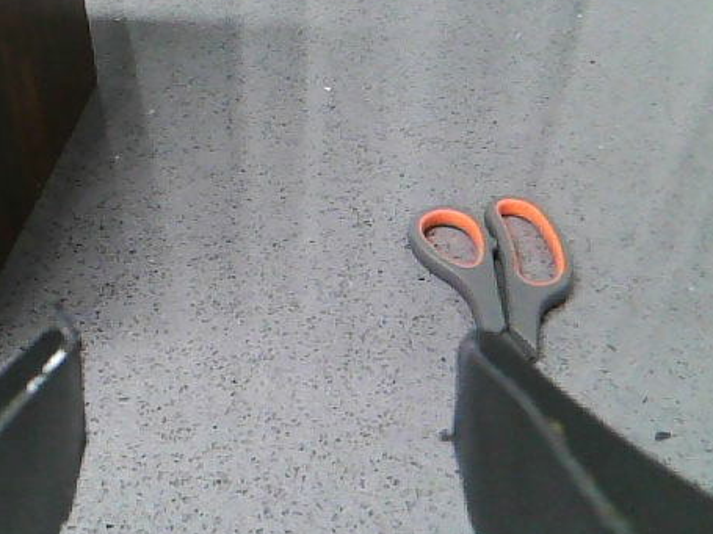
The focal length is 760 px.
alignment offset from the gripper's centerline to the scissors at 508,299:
right by 10.9 cm, down by 11.0 cm
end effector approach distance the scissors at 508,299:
21.4 cm
